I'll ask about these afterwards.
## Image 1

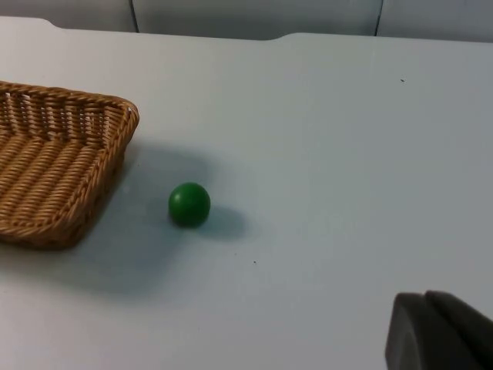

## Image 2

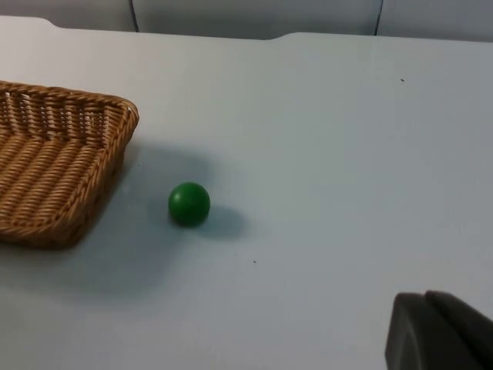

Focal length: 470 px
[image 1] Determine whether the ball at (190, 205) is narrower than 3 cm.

no

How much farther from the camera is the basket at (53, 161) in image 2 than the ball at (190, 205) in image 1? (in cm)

7.6

